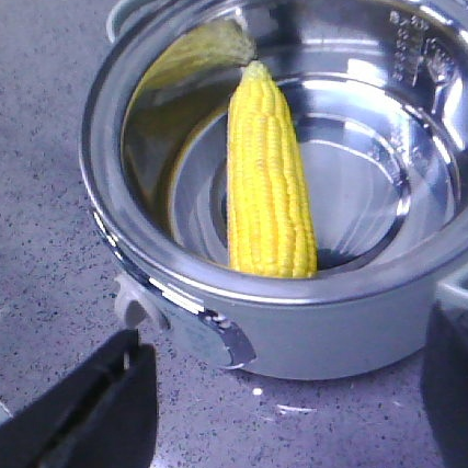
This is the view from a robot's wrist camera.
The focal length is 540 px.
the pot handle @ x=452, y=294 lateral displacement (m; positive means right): 0.074
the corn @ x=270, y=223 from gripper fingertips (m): 0.182
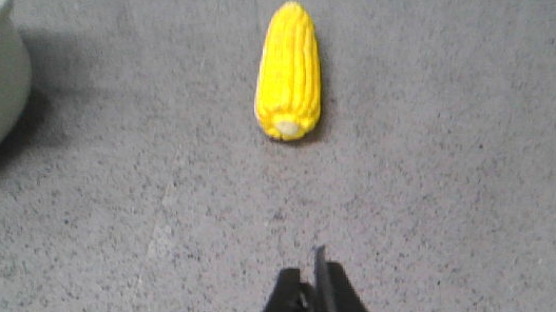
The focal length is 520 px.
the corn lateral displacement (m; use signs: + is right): -0.016
